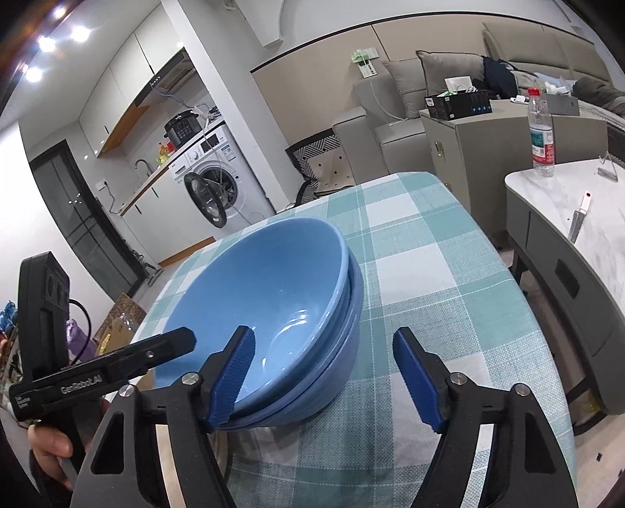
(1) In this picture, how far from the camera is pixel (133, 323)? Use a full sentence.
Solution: Judging by eye, pixel (133, 323) is 4.5 feet from the camera.
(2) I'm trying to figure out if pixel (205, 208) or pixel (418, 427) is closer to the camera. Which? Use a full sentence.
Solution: Of pixel (418, 427) and pixel (205, 208), the one nearer the lens is pixel (418, 427).
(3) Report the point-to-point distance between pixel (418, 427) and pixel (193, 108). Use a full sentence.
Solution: A string stretched from pixel (418, 427) to pixel (193, 108) would measure 7.1 feet.
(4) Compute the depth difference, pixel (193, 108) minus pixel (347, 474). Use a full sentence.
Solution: The extra depth of pixel (193, 108) over pixel (347, 474) is 4.1 feet.
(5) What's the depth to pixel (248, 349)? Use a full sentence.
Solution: In camera coordinates, pixel (248, 349) has a depth of 0.3 feet.
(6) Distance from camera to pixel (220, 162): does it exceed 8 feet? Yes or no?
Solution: No
